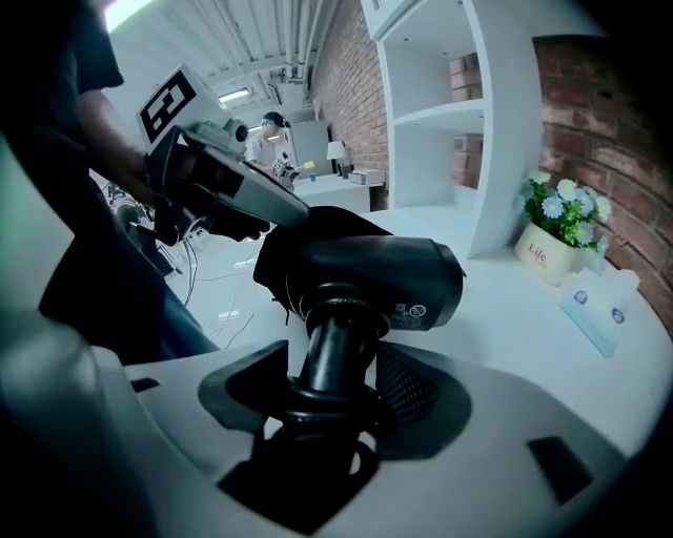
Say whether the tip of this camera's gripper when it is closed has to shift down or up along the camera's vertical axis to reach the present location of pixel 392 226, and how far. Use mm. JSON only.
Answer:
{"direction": "up", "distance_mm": 144}

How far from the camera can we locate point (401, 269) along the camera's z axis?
9.4 centimetres

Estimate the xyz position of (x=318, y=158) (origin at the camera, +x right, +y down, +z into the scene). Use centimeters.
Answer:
(-24.1, -148.9, 198.2)

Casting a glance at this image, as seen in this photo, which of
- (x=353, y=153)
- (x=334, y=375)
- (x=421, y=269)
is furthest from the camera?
(x=353, y=153)

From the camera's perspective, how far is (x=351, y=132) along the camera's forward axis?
4.204 feet

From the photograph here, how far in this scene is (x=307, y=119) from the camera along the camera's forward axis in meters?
2.346

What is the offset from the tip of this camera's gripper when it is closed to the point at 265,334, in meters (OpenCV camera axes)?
(-0.081, 0.037, 0.075)

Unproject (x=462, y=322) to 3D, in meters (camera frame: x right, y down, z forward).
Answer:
(0.156, 0.072, 0.158)

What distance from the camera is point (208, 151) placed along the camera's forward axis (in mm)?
83

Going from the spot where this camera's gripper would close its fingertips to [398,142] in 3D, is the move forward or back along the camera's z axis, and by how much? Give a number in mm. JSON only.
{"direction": "forward", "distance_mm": 233}

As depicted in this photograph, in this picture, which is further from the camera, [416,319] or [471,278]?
[471,278]

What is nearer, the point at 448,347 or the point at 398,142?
the point at 448,347

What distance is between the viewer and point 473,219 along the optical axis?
8.04 inches

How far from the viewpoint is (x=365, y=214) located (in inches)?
17.74

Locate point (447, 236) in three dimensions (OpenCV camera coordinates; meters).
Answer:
(0.244, -0.059, 0.301)

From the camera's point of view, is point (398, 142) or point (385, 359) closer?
point (385, 359)

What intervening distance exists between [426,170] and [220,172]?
0.514m

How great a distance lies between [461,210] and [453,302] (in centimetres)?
47.1

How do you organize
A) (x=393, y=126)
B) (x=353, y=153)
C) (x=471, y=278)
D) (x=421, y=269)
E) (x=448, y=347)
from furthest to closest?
(x=353, y=153) > (x=393, y=126) > (x=471, y=278) > (x=448, y=347) > (x=421, y=269)

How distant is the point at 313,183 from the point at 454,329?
142.8 cm

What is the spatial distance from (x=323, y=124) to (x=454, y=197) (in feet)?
7.387

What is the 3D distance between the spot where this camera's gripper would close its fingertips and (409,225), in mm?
350

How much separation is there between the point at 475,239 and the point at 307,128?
2438mm

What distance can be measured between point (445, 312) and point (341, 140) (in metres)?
2.161

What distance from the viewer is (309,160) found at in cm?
196.4

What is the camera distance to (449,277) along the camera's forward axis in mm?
89

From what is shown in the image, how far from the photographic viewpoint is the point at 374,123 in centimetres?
87.0
